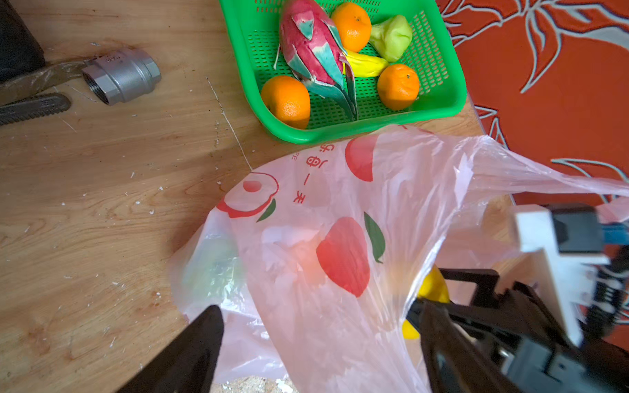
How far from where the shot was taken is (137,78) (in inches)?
10.15

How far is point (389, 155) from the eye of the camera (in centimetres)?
21.1

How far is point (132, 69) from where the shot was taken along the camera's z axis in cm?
25.2

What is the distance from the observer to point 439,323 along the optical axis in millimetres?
84

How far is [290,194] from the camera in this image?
21.6 cm

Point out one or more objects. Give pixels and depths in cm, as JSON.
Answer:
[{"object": "grey metal pipe fitting", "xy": [121, 75], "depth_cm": 24.7}]

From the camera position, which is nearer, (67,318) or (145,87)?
(67,318)

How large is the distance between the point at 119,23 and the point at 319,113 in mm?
288

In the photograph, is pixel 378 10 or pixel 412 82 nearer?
pixel 412 82

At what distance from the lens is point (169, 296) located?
268mm

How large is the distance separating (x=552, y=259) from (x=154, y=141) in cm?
41.3

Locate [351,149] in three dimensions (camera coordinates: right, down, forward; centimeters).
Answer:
(3.7, -4.4, 22.7)

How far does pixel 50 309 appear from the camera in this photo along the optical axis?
9.12 inches

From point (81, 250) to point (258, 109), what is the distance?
229 millimetres

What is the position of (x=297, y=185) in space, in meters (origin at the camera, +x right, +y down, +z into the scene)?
(-0.016, -0.011, 0.221)

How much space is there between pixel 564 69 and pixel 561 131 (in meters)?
0.12

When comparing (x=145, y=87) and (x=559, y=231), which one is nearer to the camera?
(x=559, y=231)

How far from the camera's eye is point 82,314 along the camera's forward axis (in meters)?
0.24
